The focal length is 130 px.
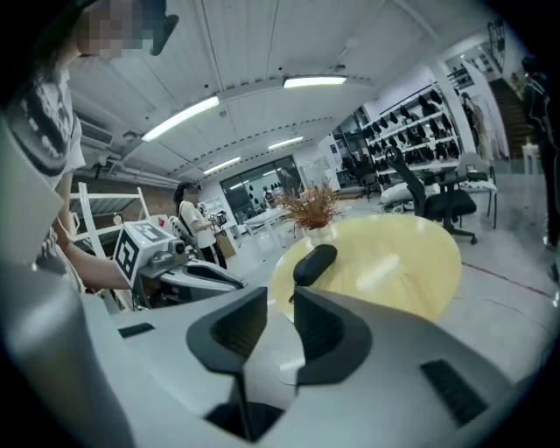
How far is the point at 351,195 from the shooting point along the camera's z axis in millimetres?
3954

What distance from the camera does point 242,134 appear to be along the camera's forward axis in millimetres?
3027

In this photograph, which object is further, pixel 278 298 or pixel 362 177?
pixel 362 177

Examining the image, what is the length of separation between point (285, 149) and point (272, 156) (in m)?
0.602

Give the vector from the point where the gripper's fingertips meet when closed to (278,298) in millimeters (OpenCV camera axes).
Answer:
(5, 158, 221)

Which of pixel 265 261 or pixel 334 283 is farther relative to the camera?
pixel 265 261

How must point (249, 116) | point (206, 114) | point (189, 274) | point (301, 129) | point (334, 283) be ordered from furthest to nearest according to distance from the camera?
1. point (301, 129)
2. point (249, 116)
3. point (206, 114)
4. point (334, 283)
5. point (189, 274)

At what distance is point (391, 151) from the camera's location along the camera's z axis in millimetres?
973

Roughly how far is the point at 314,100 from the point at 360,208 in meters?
2.835

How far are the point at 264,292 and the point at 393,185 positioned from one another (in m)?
3.754

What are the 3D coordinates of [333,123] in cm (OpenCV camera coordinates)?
(194.3, -348.2, 390.2)

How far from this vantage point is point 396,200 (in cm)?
200.8

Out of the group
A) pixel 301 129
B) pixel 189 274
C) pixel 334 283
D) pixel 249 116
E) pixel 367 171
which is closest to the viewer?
pixel 189 274

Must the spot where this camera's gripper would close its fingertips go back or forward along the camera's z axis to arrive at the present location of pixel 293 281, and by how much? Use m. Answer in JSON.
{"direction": "forward", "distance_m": 0.271}

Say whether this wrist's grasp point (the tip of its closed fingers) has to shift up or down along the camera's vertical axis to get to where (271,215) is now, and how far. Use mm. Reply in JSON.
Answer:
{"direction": "up", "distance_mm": 123}

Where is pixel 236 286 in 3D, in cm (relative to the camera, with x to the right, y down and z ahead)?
(-5.5, 8.5, 15.6)

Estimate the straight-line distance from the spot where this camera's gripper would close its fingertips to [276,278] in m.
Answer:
0.345

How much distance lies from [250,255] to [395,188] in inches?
130.69

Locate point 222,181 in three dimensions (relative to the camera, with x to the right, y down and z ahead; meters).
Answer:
(-2.079, -1.445, 4.508)

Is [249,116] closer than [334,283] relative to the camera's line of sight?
No

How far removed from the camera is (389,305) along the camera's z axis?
0.580 feet

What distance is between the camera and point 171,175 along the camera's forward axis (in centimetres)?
316.4

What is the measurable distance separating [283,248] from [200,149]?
3.152m

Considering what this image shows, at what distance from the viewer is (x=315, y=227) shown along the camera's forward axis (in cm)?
48.4

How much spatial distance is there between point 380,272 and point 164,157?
3.848m

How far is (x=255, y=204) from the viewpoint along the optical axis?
4.662 meters

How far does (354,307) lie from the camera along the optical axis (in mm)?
65
